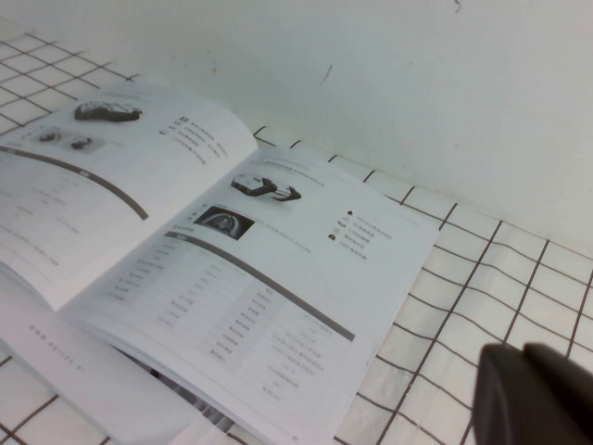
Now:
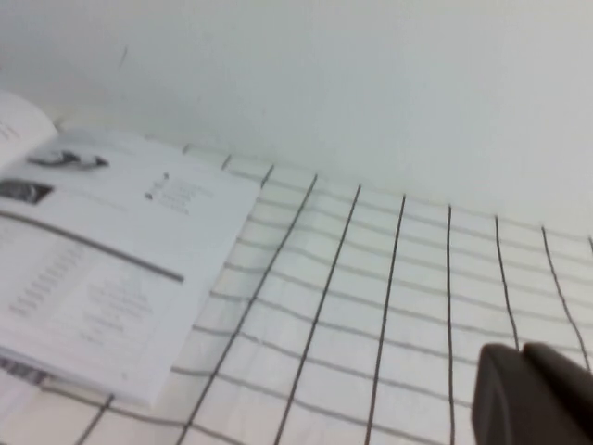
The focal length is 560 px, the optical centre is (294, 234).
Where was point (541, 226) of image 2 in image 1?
out of view
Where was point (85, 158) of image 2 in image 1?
[281, 188]
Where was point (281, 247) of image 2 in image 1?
[452, 310]
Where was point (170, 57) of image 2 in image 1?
[372, 87]
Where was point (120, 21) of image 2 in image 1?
[331, 48]
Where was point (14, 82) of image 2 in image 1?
[225, 87]
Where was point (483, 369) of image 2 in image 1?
on the gripper
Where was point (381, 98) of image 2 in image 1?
[592, 162]
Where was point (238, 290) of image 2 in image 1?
[403, 358]
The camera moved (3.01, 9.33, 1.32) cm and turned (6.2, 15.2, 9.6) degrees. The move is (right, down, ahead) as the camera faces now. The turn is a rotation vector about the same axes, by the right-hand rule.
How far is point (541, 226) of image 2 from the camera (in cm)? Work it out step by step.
In image 1: out of view, so can't triangulate
Depth by eye: about 58.1 cm
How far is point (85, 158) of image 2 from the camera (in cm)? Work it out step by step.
In image 1: (281, 188)
Lens distortion: small
Corrected for the turn = (281, 188) rotated by (-6.2, -15.2, -9.6) degrees = (126, 264)
Parallax in y = 264 - 158 = 106 px
Pixels from centre = 264 - 234 = 30 px
Depth = (focal length * move down - pixels from centre * move ahead) / parallax = (560 * 9.33 - 30 * 1.32) / 106 = (5224.8 - 39.6) / 106 = 5185.2 / 106 = 48.9 cm
